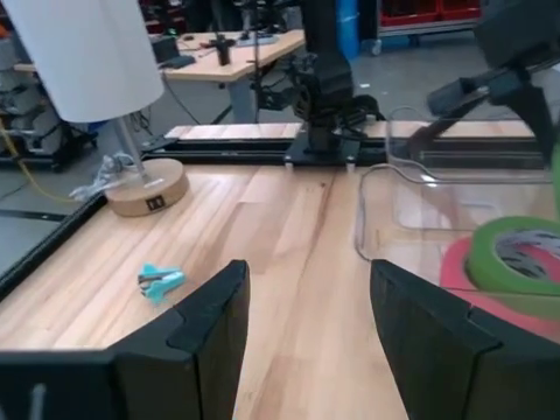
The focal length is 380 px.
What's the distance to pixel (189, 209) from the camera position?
2.0ft.

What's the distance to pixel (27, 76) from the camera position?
9.1ft.

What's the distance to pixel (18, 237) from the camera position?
7.8ft.

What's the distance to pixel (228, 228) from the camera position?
1.9ft.

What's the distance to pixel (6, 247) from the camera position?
7.5ft.

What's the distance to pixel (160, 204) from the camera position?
2.1ft.

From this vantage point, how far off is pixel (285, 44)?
6.5ft.

